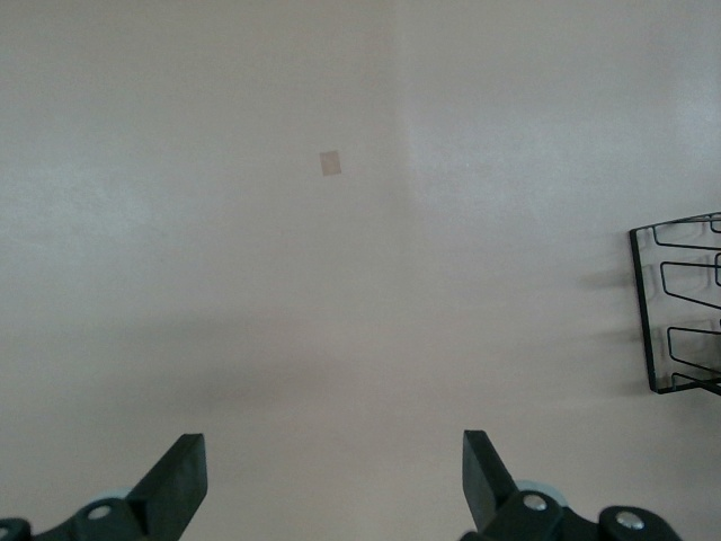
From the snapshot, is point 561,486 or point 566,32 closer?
point 566,32

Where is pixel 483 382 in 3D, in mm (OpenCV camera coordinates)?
(161, 144, 586)

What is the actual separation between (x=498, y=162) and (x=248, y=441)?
496 mm

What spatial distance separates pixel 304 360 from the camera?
1.900 feet

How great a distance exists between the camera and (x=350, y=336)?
1.895ft

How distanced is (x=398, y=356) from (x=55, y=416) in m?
0.466

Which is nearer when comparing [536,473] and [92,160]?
[92,160]

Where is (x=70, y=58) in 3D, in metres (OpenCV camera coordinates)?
(-0.367, -0.272, 0.542)

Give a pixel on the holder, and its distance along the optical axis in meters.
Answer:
(675, 306), 0.582 meters

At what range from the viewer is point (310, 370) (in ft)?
1.904

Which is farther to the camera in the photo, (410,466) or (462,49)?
(410,466)

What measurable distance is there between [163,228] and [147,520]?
0.509 m

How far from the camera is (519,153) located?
1.842 feet

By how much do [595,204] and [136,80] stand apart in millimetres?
609

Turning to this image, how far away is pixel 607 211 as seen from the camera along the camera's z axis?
1.870ft

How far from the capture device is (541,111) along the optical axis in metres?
0.557

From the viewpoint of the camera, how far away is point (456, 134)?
1.831 feet

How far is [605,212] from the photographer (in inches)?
22.45
